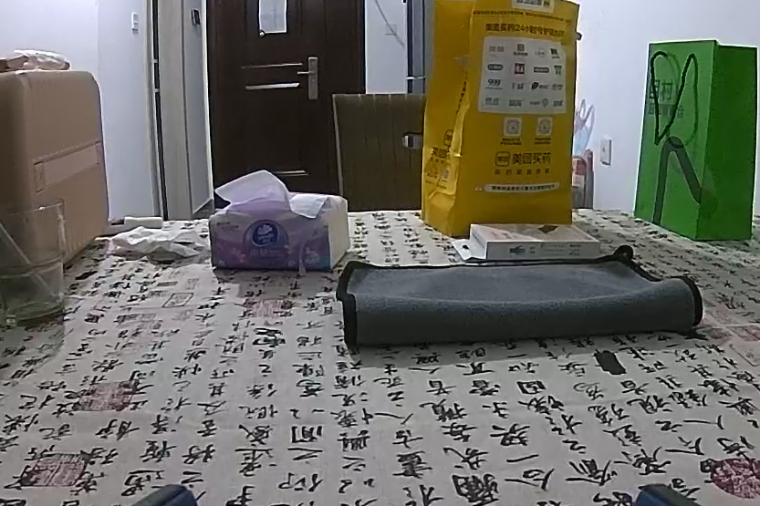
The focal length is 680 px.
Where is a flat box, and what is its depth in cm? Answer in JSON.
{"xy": [536, 242], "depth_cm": 72.9}
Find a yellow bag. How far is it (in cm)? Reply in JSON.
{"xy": [504, 113], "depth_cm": 78.3}
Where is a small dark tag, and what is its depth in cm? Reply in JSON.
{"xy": [606, 361], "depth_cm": 48.1}
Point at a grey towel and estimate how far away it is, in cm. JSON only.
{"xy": [517, 304], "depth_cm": 51.3}
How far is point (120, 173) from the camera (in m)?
3.047
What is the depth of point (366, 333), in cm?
49.4
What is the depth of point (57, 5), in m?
2.486
